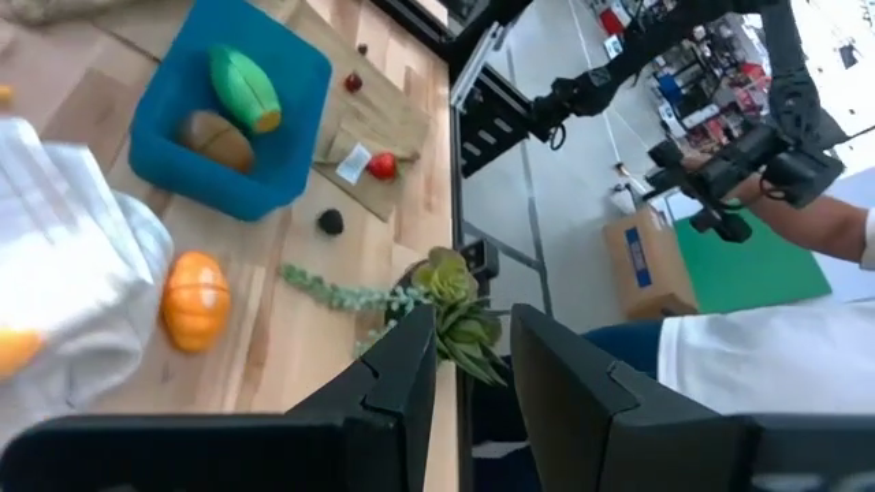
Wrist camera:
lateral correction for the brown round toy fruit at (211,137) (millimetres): left by 190
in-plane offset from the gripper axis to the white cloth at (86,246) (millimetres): left by 228, down by 35
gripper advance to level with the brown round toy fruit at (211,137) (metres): 0.26
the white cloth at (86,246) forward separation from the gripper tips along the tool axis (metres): 0.16
